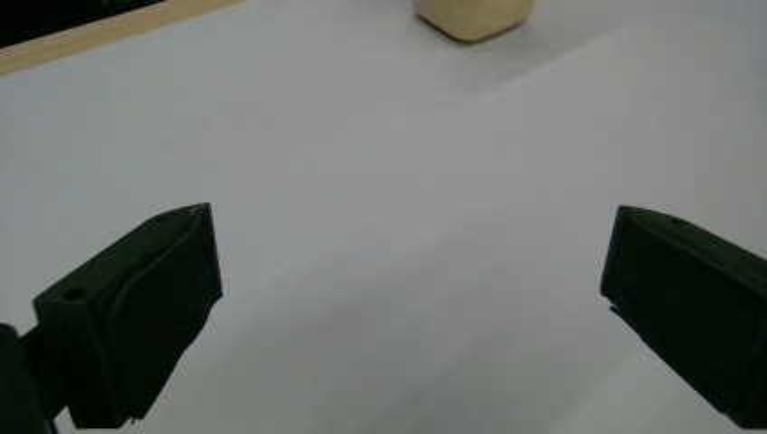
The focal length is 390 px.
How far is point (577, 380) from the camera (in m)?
0.166
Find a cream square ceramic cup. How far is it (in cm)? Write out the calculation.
Pixel: (469, 18)
Edge pixels: (427, 20), (521, 20)
Apparent span = 521 - 427 = 94 px
Real span: about 7.6 cm
Distance = focal length * real span / apparent span = 390 * 7.6 / 94 = 31.5 cm
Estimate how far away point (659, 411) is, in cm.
15.9
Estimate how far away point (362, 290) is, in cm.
19.3
